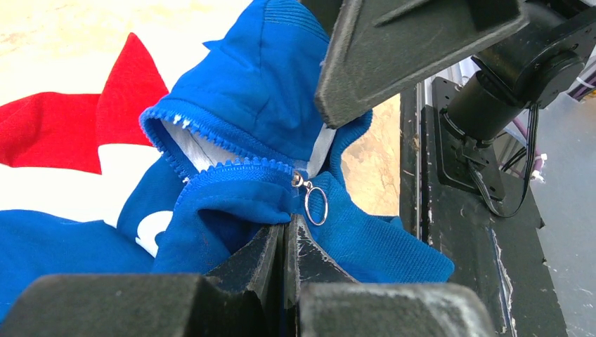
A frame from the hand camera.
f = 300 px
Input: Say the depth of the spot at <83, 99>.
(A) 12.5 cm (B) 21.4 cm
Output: (B)
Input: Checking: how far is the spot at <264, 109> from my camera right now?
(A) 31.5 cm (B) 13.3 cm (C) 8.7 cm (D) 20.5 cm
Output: (B)
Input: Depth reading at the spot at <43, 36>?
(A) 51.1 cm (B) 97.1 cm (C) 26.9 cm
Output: (C)
